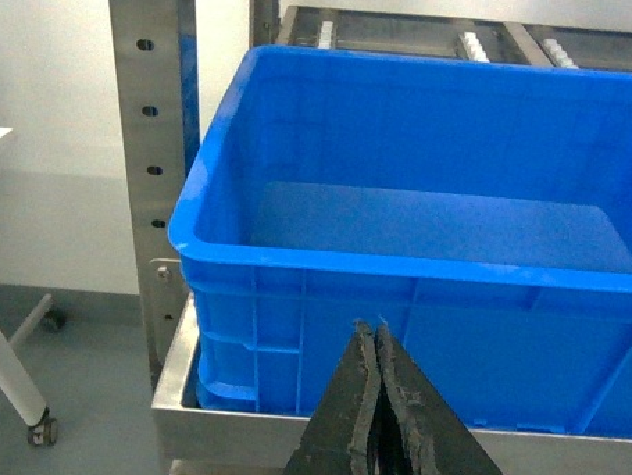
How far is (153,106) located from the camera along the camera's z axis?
40.8cm

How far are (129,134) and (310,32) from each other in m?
0.700

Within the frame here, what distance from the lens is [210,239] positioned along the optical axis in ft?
1.176

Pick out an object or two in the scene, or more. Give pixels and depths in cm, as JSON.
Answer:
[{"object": "blue box", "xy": [449, 227], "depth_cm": 59.2}]

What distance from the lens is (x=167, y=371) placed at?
405 millimetres

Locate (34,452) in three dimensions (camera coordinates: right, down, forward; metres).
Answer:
(-0.610, 0.465, 1.208)

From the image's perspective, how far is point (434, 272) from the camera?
29.7 cm

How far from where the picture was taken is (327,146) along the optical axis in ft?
1.978

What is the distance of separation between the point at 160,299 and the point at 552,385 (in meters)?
0.328

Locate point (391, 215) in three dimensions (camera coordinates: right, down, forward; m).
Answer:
(0.081, -0.023, 0.598)

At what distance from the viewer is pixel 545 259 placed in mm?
562

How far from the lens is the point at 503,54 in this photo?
3.330ft

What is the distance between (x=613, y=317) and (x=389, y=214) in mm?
308

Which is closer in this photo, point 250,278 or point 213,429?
point 250,278

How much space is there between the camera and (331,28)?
3.399 feet

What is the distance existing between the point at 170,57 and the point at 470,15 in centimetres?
86.5

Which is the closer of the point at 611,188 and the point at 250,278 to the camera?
the point at 250,278

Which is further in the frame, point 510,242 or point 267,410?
point 510,242
